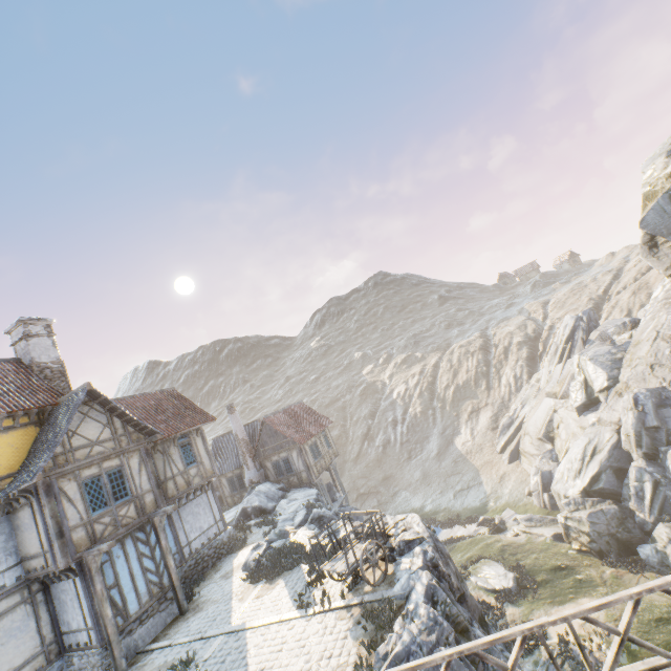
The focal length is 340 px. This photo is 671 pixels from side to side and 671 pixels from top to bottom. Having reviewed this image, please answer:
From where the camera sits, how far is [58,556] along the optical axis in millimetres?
11312

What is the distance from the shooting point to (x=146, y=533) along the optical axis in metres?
14.0

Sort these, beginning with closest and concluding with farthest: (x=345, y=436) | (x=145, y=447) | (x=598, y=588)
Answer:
1. (x=145, y=447)
2. (x=598, y=588)
3. (x=345, y=436)

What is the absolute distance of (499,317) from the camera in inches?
2771

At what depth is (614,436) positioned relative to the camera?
73.5ft

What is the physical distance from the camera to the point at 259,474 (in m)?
26.7

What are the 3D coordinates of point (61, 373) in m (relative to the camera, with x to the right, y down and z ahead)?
(-13.52, 1.89, 16.55)

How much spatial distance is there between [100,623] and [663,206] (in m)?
34.0

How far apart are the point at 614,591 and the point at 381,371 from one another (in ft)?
194

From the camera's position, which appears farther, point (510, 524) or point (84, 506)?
point (510, 524)

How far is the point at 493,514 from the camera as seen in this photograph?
95.1 ft

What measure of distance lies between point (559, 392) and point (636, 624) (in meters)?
21.4

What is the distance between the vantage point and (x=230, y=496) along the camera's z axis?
94.5 ft

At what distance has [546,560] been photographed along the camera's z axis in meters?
20.0

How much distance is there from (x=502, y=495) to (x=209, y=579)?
85.7ft

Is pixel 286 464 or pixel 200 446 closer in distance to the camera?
pixel 200 446

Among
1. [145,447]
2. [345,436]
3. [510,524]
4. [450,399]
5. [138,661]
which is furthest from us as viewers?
[345,436]

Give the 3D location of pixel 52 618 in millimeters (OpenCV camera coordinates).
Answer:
(-10238, 10238, 12156)

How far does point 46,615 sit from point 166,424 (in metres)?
8.20

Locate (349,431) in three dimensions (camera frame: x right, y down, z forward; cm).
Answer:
(244, 1657, 5794)

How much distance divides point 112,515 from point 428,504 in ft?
102

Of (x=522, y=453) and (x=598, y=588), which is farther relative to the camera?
(x=522, y=453)

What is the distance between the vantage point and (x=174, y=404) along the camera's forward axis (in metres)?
20.3
